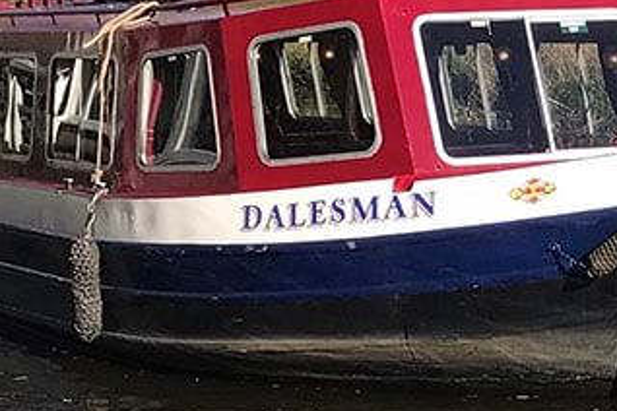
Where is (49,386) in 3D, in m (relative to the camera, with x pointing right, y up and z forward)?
(-1.61, -1.13, 12.20)

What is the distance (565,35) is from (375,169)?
4.81 ft

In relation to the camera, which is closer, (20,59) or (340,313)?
(340,313)

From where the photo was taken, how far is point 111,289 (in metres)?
12.2

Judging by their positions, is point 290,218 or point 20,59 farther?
point 20,59

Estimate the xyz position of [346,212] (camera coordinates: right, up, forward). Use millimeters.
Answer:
(209, -37, 10806)

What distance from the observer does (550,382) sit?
1117cm

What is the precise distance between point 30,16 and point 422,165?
14.7 feet

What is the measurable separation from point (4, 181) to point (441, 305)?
415 centimetres

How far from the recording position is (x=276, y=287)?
36.8 feet

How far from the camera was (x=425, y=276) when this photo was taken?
1074 cm

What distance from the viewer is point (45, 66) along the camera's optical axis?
13.6m

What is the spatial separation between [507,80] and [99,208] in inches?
108

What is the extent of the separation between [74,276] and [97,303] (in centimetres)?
23

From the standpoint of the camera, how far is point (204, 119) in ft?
39.0

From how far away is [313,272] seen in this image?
1103 cm

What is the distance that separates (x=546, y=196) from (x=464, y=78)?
3.59ft

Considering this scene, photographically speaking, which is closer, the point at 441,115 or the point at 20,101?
the point at 441,115

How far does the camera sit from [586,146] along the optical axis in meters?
11.2

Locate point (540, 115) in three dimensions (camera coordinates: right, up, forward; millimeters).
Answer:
(1317, 512, 11094)

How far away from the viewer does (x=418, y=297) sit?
1082 cm
